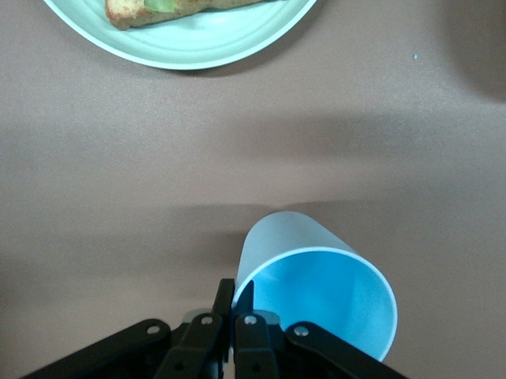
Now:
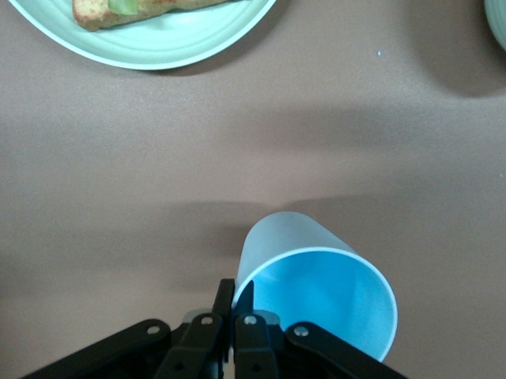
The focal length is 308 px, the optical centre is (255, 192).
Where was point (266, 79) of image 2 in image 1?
[299, 81]
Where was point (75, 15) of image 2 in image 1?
[108, 13]
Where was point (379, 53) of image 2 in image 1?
[415, 56]
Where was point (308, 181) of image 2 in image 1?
[339, 187]
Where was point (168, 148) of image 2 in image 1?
[195, 151]
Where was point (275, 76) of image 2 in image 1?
[308, 79]
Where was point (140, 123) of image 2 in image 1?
[167, 125]
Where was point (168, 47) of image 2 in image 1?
[200, 47]
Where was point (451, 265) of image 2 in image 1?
[483, 276]
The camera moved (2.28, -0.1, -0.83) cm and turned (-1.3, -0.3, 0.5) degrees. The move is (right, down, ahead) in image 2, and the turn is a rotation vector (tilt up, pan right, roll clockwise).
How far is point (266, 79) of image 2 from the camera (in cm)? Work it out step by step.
Match in image 1: (299, 81)
Lens distortion: small
Without the rotation = (299, 81) rotated by (1.3, 0.3, -0.5) degrees = (300, 73)
Shift in x = 300 - 266 = 34 px
Pixels from centre = 300 - 255 = 45 px
Depth = (focal length * move right - pixels from centre * move ahead) / shift = (308 * 2.28 - 45 * (-0.83)) / 34 = (702.24 - (-37.35)) / 34 = 739.59 / 34 = 21.8 cm
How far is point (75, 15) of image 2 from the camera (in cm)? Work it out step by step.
Match in image 1: (108, 13)
Lens distortion: small
Without the rotation = (108, 13) rotated by (1.3, 0.3, -0.5) degrees = (106, 5)
Shift in x = 106 - 75 = 31 px
Pixels from centre = 106 - 255 = -149 px
Depth = (focal length * move right - pixels from centre * move ahead) / shift = (308 * 2.28 - (-149) * (-0.83)) / 31 = (702.24 - 123.67) / 31 = 578.57 / 31 = 18.7 cm
